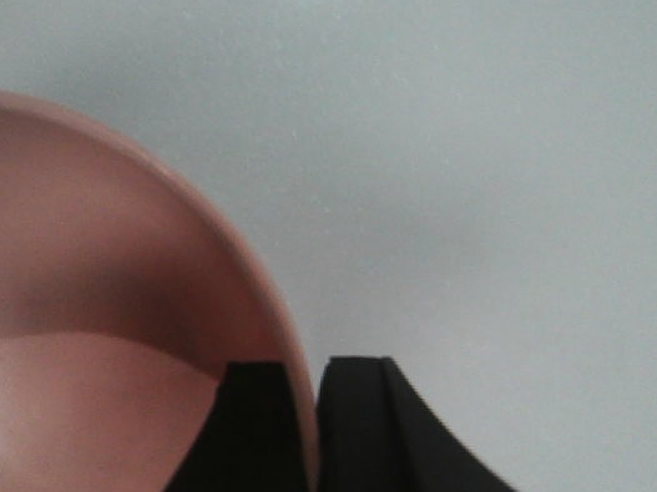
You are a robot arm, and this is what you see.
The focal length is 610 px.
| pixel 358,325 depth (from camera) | 226 mm |
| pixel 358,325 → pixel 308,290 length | 22 mm |
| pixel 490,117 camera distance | 238 mm |
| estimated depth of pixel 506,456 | 223 mm |
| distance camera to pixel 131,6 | 235 mm |
